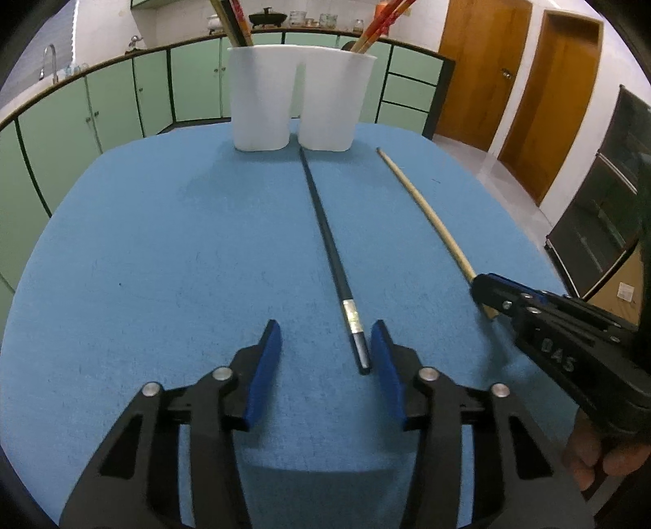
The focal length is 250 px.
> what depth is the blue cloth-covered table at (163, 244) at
The camera is 5.9 in from the blue cloth-covered table at (163, 244).
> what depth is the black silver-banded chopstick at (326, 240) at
The camera is 6.5 in from the black silver-banded chopstick at (326, 240).
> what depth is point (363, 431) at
The camera is 3.7 in from point (363, 431).
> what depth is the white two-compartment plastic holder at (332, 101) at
The camera is 8.5 in from the white two-compartment plastic holder at (332, 101).
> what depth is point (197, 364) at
The camera is 4.1 in from point (197, 364).
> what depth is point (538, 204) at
The camera is 59.1 in from point (538, 204).
